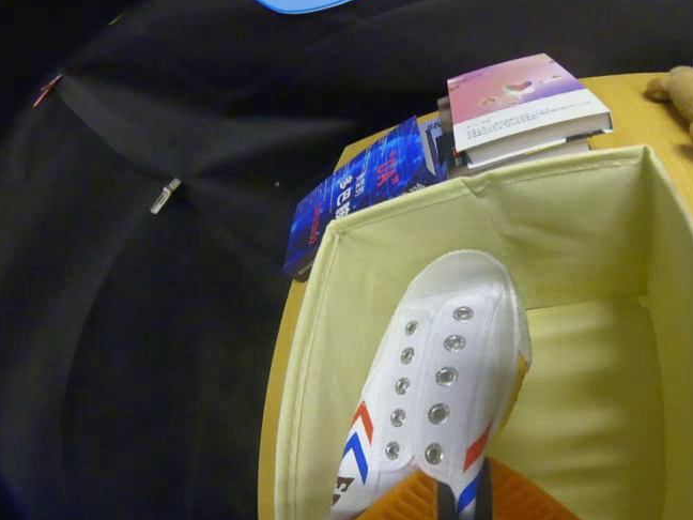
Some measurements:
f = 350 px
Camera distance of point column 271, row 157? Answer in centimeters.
About 88.6cm from the camera.
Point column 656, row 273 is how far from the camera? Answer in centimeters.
It's 15.8cm away.
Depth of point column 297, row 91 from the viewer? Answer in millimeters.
Roughly 709mm from the viewpoint.
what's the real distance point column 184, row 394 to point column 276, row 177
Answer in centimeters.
About 65.9cm apart.
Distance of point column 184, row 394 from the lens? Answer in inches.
Its depth is about 28.6in.
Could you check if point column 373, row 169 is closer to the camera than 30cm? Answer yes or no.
No.
